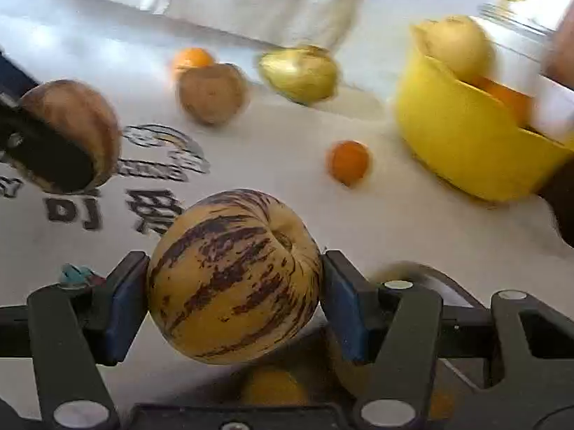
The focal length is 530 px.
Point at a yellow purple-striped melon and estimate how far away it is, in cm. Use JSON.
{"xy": [235, 275], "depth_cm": 11.9}
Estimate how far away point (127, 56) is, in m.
0.41
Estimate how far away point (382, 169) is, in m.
0.43
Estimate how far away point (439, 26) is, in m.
0.40
